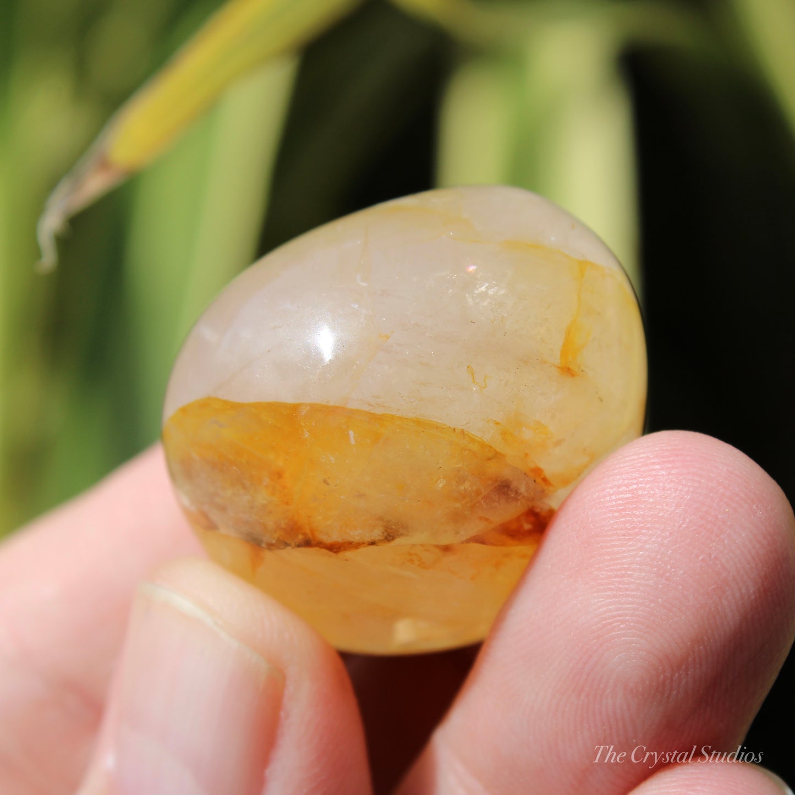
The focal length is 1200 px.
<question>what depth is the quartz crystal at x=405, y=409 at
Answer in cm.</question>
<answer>around 8.5 cm</answer>
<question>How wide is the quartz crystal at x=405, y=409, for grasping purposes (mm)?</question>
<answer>around 36 mm</answer>
